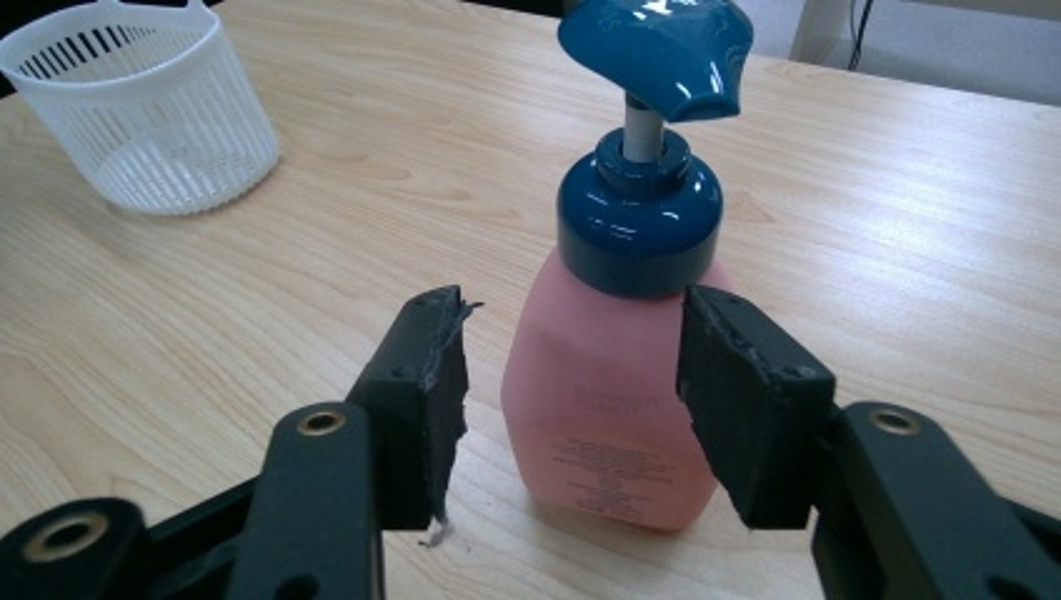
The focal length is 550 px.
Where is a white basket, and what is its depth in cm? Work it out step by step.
Pixel: (186, 131)
Opposite edges: (64, 144), (236, 58)
Size in pixels = sqrt((236 - 64)**2 + (144 - 58)**2) = 192 px
Physical size ~ 10.4 cm
Distance from the camera = focal length * physical size / size in pixels = 550 * 10.4 / 192 = 29.8 cm
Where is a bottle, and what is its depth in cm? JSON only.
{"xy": [609, 456], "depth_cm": 15.0}
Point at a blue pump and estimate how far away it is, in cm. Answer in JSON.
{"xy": [639, 206], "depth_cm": 11.5}
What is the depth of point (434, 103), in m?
0.408
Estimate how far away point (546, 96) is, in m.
0.402
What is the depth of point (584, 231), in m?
0.118
